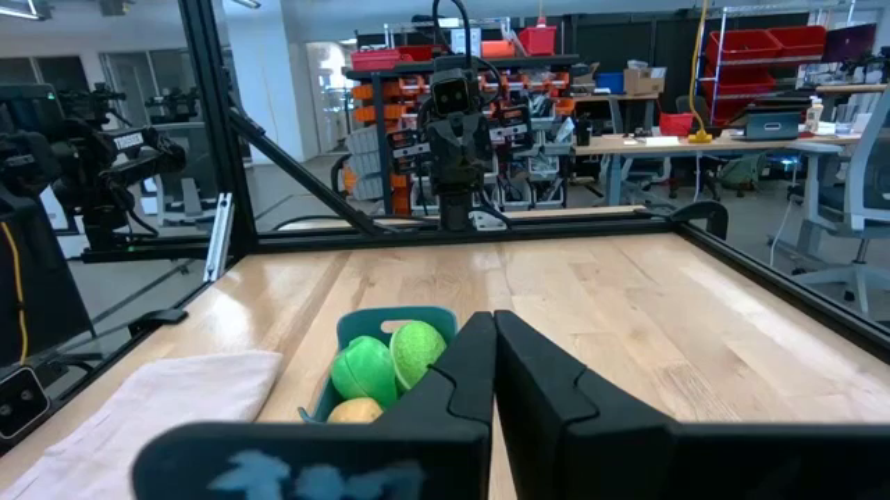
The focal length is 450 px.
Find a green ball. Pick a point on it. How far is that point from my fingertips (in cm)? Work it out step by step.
Where the fingertips would meet: at (490, 327), depth ≈ 10.9 cm
Green ball: at (363, 372), depth ≈ 32.9 cm
Forward = object depth - fingertip depth = 32.9 - 10.9 = 22.0 cm
Right of the fingertips ≈ -7.1 cm
Down from the fingertips ≈ 7.1 cm
Distance = sqrt(forward^2 + right^2 + down^2) = sqrt(22.0^2 + (-7.1)^2 + 7.1^2) = 24.2 cm
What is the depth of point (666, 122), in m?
2.377
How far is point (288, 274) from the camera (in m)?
0.644
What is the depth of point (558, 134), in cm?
204.1
